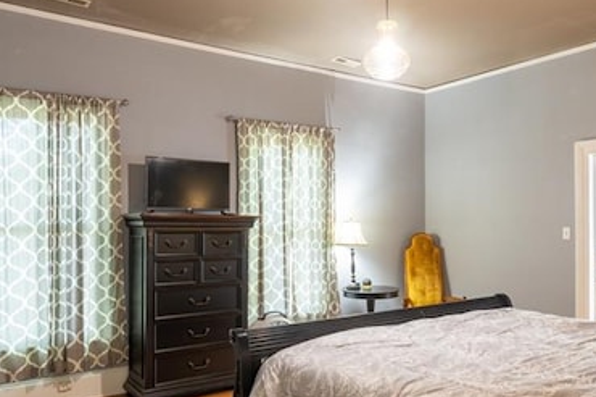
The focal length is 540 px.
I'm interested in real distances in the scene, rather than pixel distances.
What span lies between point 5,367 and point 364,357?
2843 millimetres

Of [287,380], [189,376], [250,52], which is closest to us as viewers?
[287,380]

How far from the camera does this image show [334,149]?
532cm

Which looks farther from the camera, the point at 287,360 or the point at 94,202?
the point at 94,202

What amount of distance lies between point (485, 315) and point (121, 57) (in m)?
3.29

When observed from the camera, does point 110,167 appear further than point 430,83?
No

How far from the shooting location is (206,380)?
13.4 ft

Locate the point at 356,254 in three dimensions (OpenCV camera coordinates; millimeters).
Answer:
(606, 574, 5489)

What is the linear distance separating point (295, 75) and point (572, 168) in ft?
8.65

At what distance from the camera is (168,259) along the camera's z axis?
3977mm

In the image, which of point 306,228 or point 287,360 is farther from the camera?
point 306,228

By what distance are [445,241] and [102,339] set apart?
351 cm

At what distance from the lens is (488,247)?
5.27 metres

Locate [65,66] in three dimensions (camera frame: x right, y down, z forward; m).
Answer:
(-1.68, -0.94, 4.18)

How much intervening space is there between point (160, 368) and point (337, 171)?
2520mm

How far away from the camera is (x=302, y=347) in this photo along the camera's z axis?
7.38 feet

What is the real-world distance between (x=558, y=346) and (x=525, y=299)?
2774 millimetres

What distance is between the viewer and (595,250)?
448 centimetres

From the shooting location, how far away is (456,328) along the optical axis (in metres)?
2.70

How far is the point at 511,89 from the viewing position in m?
5.15

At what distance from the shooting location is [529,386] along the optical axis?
1723 mm

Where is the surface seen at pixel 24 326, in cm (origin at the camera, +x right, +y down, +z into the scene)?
(-188, 90, 384)

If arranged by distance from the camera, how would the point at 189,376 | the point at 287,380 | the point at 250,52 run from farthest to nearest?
the point at 250,52 → the point at 189,376 → the point at 287,380
